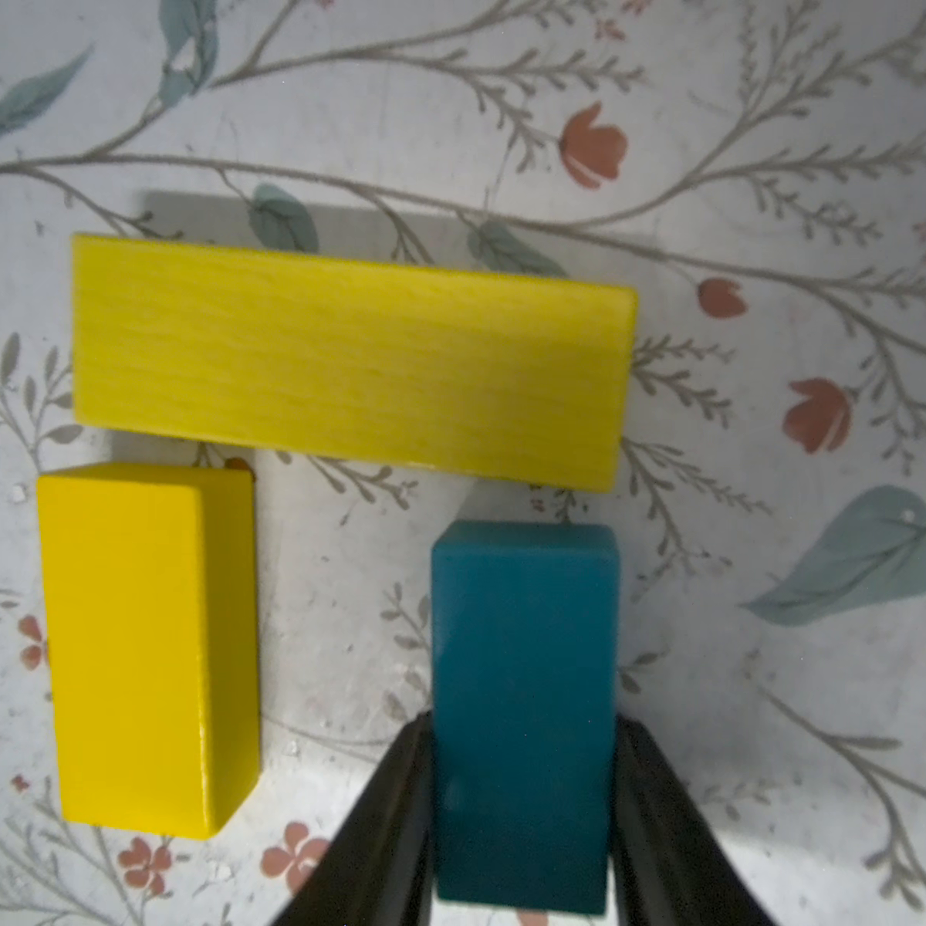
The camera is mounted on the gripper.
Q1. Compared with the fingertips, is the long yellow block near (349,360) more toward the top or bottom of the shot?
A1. top

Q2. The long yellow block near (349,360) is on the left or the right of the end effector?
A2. left

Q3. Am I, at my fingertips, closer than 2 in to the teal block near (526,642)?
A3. yes

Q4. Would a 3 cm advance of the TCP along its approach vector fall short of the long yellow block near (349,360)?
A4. no

